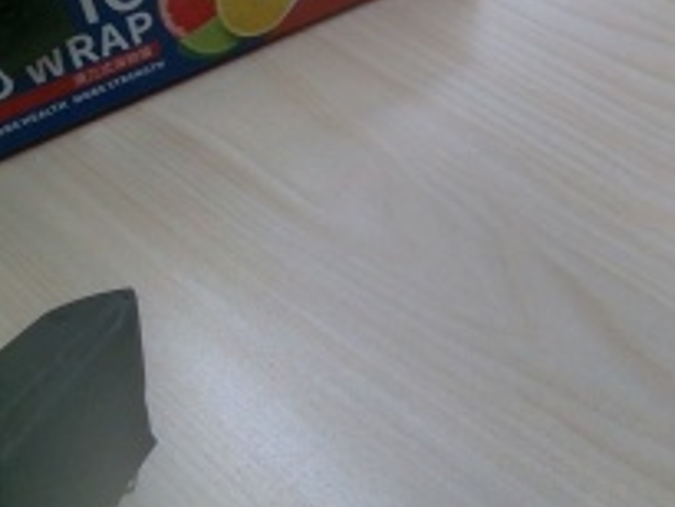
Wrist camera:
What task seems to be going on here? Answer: Possibly handling a box on a table
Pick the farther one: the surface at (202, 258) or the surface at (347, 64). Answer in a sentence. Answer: Between the surface at (202, 258) and the surface at (347, 64), the more distant from the lens is the surface at (347, 64).
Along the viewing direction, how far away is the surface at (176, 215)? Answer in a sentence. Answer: The distance from the camera to the surface at (176, 215) is 0.213 m.
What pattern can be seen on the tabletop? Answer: The tabletop has a pale wood-grain pattern of streaky lines.
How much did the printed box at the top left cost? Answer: The photo doesn't show a price, so I can't tell how much the box cost.
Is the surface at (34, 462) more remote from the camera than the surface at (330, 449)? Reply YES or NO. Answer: NO.
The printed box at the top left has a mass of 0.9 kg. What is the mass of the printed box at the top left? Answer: The printed box has a mass of 0.9 kg.
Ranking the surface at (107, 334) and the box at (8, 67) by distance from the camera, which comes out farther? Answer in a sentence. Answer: In terms of distance to the camera, between the surface at (107, 334) and the box at (8, 67) the larger belongs to the box at (8, 67).
